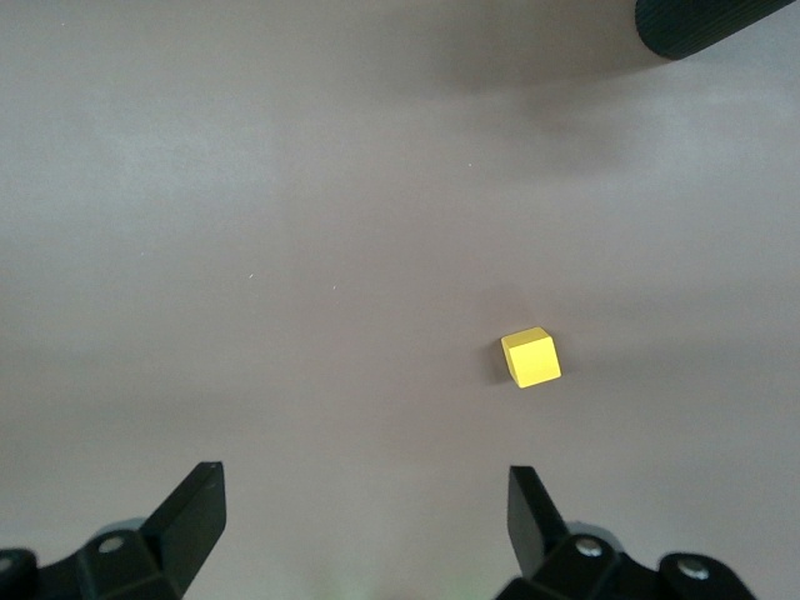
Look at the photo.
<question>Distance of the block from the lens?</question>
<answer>roughly 544mm</answer>
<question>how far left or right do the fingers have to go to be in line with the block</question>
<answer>158mm right</answer>
